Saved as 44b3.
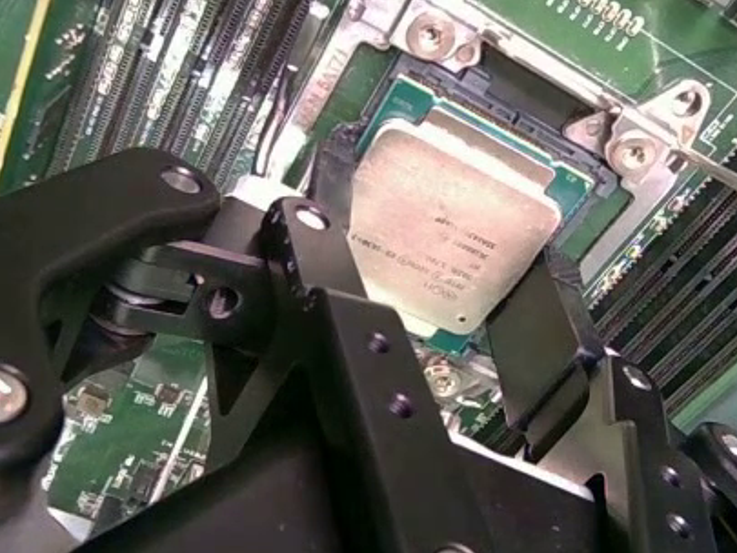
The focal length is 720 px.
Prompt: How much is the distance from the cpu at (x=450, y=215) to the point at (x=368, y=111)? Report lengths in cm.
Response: 2.6

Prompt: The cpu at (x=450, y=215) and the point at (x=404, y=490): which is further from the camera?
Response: cpu at (x=450, y=215)

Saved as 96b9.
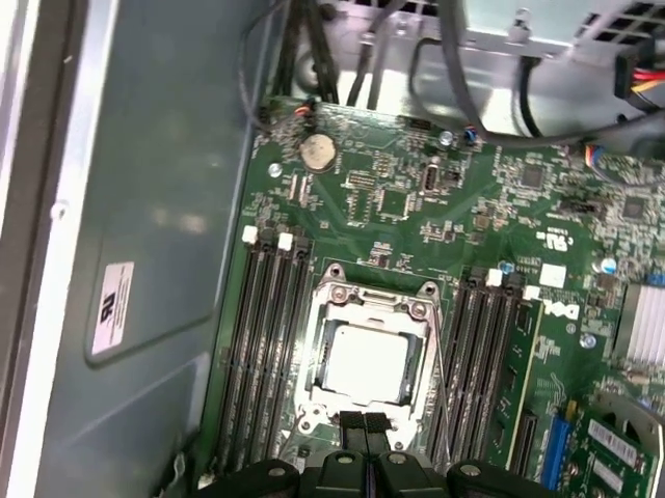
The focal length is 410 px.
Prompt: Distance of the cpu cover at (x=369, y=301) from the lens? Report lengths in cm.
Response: 23.5

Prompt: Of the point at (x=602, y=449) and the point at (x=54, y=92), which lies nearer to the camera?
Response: point at (x=54, y=92)

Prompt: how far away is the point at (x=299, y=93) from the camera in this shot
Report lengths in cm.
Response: 26.0

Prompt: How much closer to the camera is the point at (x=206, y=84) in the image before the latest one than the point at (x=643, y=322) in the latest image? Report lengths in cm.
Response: 8.1

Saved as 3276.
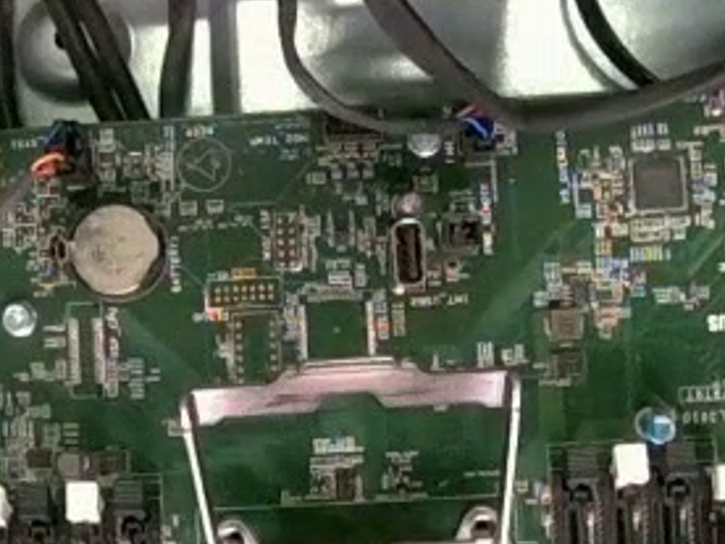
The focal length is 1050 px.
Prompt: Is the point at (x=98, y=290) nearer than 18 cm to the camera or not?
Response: no

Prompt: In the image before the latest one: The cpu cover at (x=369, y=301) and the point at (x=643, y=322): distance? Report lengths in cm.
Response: 14.8

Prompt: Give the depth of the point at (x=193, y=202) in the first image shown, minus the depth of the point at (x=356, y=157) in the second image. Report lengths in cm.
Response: -13.4

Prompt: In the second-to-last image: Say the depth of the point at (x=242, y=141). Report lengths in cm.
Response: 23.5

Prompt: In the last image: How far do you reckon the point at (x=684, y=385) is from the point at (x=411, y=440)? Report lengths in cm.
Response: 6.2

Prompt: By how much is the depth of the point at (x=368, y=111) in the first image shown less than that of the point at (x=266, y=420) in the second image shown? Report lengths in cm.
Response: 10.5

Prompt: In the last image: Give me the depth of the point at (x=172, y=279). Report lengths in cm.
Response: 23.5

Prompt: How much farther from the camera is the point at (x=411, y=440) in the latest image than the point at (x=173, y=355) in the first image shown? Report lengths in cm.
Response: 5.2

